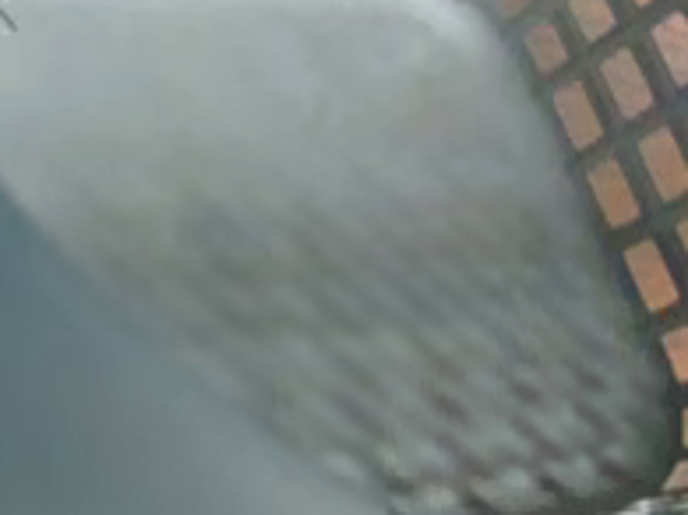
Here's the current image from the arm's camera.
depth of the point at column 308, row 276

Maybe 40 cm.

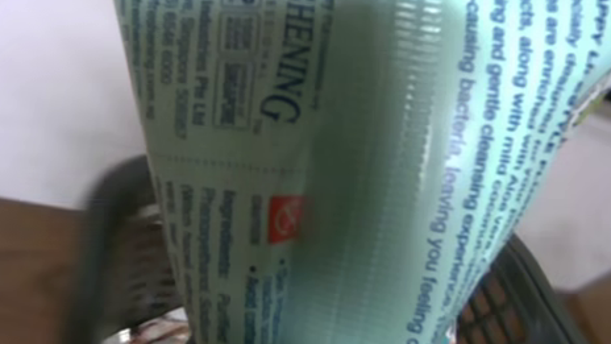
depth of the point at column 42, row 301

Maybe 47 cm.

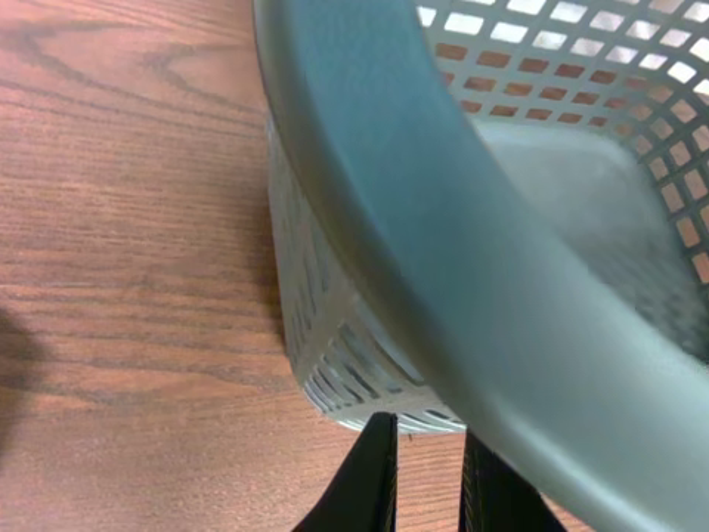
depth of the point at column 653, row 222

Maybe 40 cm.

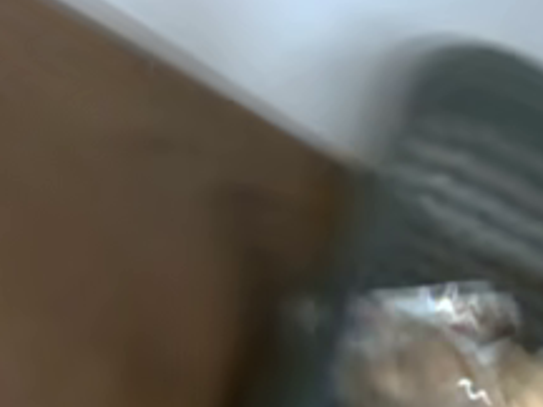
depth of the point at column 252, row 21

Maybe 67 cm.

